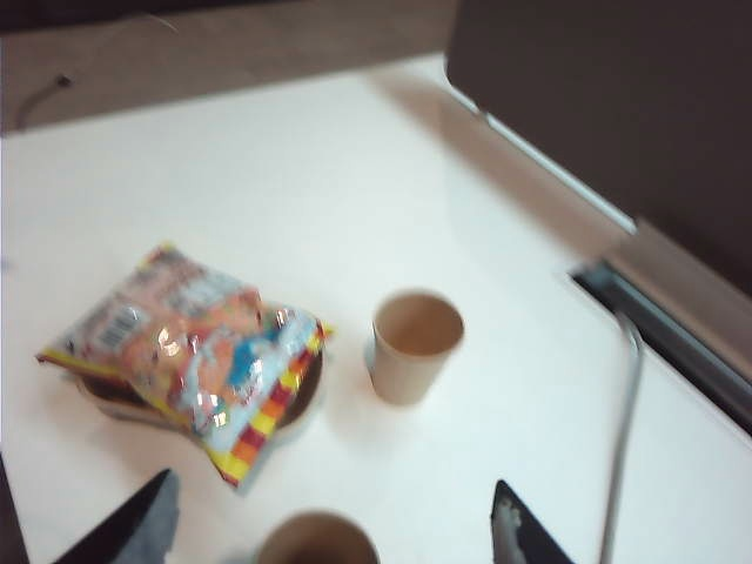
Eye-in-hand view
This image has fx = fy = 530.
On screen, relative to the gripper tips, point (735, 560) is lower.
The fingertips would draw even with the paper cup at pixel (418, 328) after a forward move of 312 millimetres.
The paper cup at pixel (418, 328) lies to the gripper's right.
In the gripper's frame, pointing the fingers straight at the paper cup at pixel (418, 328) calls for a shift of 34 millimetres to the right and 196 millimetres down.
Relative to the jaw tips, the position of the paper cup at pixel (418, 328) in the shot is higher.
